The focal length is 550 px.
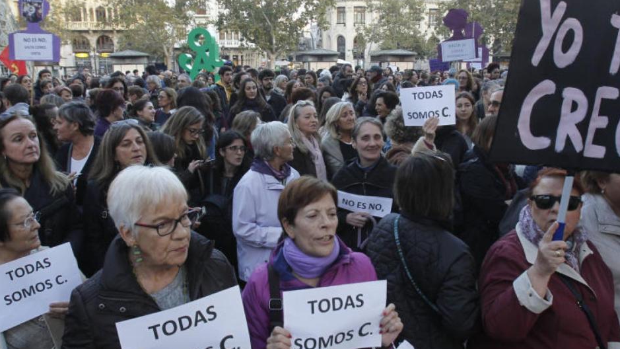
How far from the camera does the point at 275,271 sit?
2.55 meters

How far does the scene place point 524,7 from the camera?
2.17m

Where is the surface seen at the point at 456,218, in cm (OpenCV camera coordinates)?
(118, 35, 444)

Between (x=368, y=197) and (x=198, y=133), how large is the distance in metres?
2.18

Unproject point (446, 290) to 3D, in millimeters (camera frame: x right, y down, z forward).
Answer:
(641, 546, 2598)

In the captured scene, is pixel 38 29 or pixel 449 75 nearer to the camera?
pixel 38 29

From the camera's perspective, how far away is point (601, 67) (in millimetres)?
2272

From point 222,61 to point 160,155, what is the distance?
42.5 feet

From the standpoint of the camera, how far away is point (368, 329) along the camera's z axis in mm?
2408

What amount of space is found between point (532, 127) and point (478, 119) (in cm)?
565

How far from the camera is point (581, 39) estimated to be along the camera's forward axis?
2240mm

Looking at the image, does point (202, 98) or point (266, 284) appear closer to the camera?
point (266, 284)

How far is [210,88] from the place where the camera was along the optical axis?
9.71m

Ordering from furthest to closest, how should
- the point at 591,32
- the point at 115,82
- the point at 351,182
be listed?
the point at 115,82 → the point at 351,182 → the point at 591,32

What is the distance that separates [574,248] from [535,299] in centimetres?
56

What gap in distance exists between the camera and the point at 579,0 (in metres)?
2.21

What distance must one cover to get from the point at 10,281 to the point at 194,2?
42947 millimetres

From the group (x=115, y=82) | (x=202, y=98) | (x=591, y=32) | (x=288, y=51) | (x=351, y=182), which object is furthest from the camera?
(x=288, y=51)

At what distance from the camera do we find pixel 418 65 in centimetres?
6533

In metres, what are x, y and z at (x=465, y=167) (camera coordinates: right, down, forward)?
(1.28, -0.06, 4.54)

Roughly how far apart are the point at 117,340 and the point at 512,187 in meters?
3.38

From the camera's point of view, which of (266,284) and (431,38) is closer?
(266,284)

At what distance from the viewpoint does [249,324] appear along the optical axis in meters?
2.52
